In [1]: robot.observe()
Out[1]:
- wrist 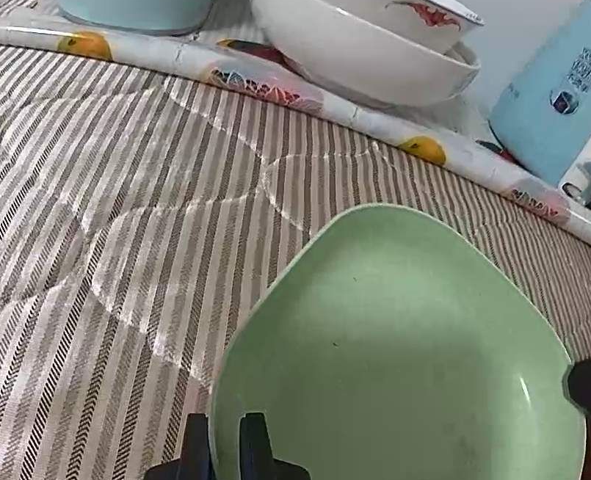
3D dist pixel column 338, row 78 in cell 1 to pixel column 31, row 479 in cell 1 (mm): 292
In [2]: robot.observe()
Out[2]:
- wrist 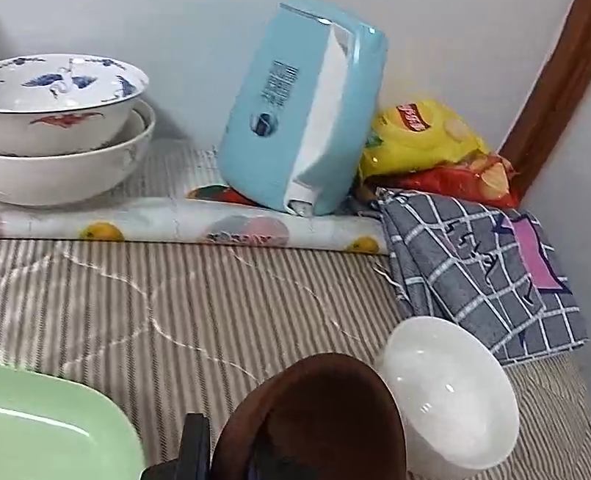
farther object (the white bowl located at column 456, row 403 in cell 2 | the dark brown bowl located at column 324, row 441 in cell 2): white bowl
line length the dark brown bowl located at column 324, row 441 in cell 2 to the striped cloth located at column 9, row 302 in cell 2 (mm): 259
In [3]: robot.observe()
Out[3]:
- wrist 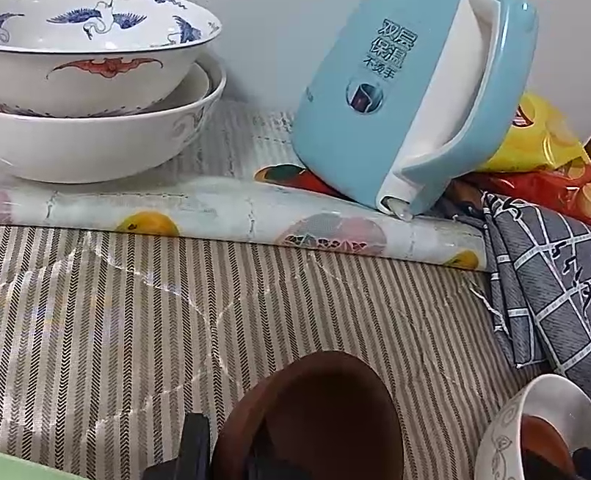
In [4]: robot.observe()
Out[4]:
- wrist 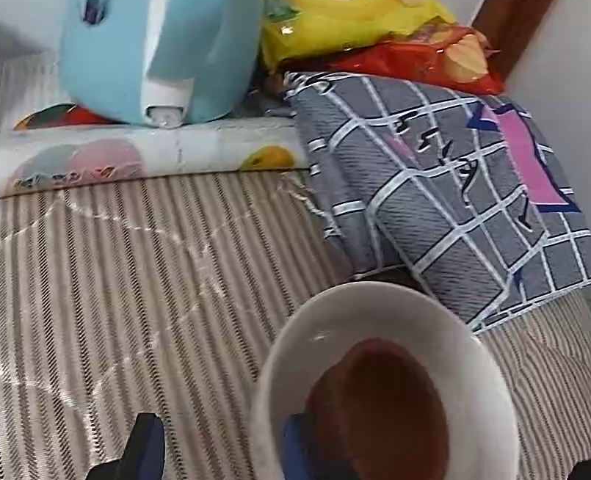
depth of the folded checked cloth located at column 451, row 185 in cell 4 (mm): 304
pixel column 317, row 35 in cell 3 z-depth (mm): 403
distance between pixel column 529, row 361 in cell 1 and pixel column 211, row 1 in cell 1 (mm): 350
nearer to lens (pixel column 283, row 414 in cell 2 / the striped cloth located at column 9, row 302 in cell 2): pixel column 283, row 414 in cell 2
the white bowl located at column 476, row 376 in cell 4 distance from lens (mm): 193
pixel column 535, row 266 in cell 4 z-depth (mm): 335
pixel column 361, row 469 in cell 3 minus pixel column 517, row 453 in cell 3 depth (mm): -58
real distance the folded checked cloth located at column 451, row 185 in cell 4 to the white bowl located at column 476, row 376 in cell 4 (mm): 151
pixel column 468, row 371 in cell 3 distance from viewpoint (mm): 300
